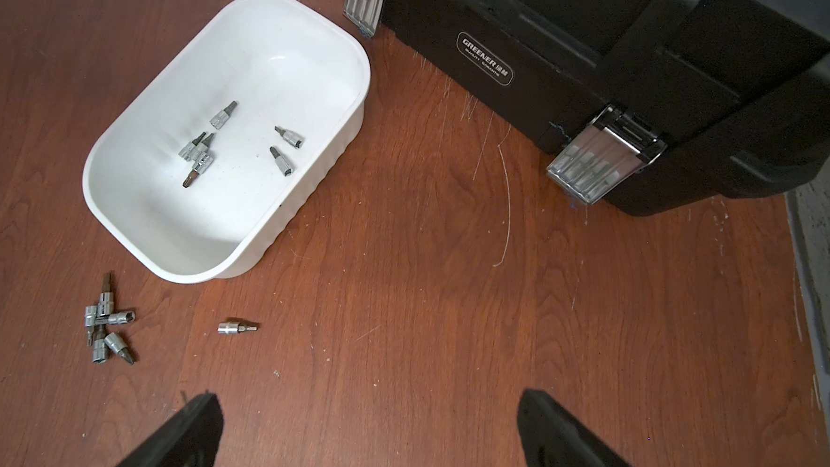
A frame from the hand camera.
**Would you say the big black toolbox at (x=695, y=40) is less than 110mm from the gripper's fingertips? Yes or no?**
No

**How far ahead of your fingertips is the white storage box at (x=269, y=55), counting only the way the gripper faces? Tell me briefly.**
About 330mm.

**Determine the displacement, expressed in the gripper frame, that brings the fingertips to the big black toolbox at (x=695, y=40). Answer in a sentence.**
The gripper should go 167mm right, 98mm up and 129mm forward.

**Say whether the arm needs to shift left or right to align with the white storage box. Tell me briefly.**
Left for the white storage box.

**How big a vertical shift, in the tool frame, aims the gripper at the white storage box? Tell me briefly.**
Target offset 95mm up.

